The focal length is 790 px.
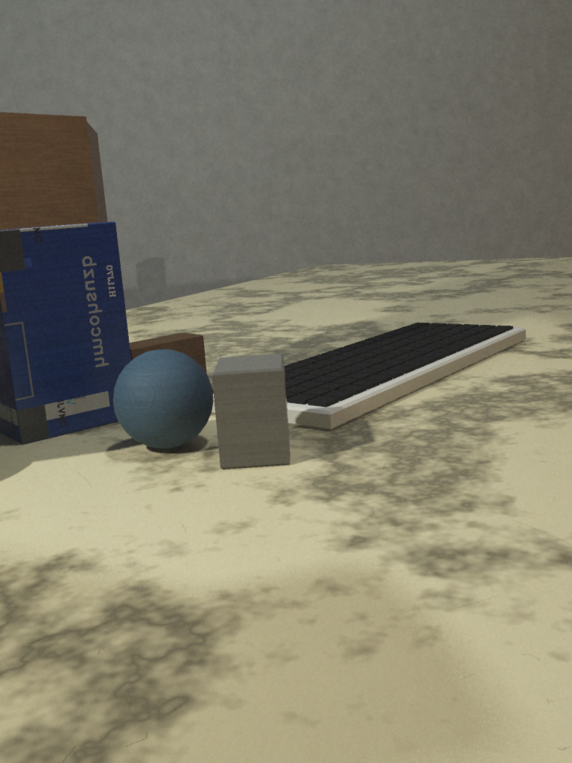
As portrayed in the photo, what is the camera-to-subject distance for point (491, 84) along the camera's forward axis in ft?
13.318

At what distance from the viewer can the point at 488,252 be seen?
13.907 ft

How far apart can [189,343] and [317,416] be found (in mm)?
160

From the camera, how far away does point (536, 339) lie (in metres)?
0.828

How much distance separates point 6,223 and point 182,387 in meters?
0.959

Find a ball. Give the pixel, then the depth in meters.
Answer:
(163, 399), 0.503 meters

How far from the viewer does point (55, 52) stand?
3.729 meters

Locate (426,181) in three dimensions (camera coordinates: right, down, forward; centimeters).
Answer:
(72.7, -103.5, 411.2)

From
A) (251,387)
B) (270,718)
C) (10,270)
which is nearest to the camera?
(270,718)

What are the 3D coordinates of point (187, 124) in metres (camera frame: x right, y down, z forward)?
(-0.482, -1.257, 3.881)

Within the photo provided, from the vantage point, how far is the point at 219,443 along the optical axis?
48.1cm

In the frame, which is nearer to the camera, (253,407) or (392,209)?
(253,407)

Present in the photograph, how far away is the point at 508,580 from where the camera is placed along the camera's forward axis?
0.323m

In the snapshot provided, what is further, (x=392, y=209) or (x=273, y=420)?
(x=392, y=209)

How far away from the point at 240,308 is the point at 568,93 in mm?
3539

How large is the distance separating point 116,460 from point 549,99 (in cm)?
417.3

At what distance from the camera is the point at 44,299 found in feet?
1.863

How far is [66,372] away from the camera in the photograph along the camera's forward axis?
58.5 cm
